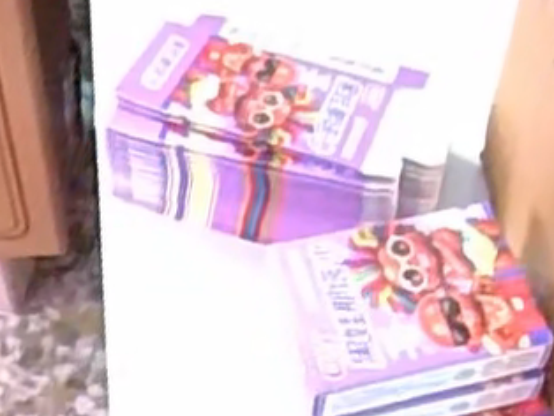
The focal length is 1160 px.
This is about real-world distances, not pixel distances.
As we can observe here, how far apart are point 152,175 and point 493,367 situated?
177mm

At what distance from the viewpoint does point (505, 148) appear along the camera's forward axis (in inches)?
20.04

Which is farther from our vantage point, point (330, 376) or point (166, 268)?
point (166, 268)

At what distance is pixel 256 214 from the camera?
51.4 centimetres

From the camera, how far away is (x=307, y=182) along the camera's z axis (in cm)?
49.0

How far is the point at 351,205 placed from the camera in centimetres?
49.3

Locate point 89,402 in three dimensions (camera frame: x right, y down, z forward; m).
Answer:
(-0.189, 0.196, 1.184)

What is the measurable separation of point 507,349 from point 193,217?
0.17m

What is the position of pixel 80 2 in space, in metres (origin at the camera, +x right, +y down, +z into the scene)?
(-0.213, -0.222, 1.243)

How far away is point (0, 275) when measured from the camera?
1.20 m

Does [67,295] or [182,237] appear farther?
[67,295]

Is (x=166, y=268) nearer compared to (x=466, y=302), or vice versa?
(x=466, y=302)

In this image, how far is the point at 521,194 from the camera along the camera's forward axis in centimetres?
48.5

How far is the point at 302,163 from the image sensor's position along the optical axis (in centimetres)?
48.6

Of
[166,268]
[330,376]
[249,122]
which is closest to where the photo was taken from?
[330,376]

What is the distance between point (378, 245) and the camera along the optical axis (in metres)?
0.44

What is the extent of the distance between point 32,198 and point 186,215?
0.54 m

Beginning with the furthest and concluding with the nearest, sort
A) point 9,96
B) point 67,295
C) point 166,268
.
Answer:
point 67,295, point 9,96, point 166,268

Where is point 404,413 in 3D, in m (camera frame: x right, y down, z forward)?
(0.048, 0.076, 0.438)

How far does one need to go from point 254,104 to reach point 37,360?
2.547ft

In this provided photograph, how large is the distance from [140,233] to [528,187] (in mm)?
182

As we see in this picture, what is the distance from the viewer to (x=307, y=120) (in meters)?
0.50

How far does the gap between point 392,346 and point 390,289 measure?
0.081ft
